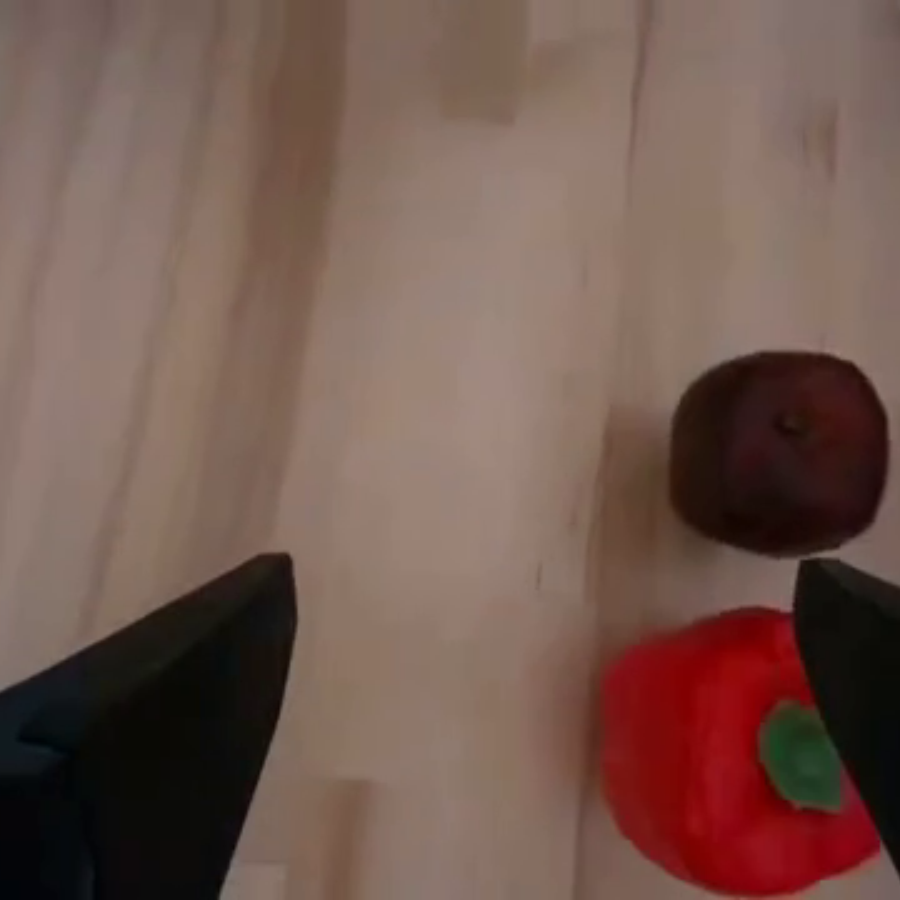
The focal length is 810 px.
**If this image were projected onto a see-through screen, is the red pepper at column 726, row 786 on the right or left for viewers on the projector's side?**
right

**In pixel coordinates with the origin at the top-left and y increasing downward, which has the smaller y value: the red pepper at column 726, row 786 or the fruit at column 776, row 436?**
the fruit

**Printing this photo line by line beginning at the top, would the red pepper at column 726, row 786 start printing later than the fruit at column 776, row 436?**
yes

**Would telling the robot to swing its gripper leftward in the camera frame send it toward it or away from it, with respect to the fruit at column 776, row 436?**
away from it

